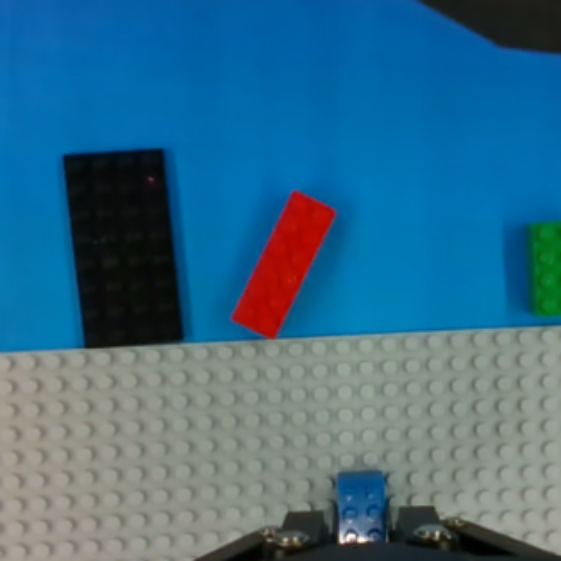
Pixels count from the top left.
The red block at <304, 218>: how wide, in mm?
16 mm.

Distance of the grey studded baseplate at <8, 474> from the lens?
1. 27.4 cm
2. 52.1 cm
1

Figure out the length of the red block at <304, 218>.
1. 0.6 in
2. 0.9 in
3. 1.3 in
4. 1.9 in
4

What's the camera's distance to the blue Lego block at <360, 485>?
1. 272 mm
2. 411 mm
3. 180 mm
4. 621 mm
1

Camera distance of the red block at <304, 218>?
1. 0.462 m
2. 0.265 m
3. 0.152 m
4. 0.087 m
2

